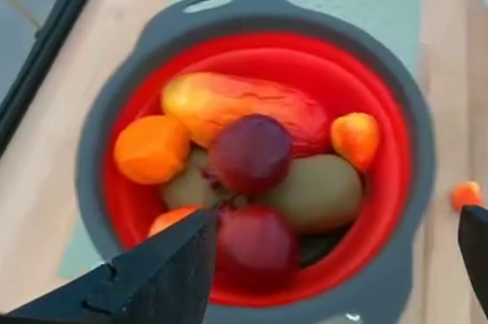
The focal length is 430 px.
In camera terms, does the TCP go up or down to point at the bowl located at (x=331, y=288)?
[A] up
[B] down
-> B
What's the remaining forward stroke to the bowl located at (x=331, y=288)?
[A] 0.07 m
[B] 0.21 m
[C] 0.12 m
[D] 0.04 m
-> A
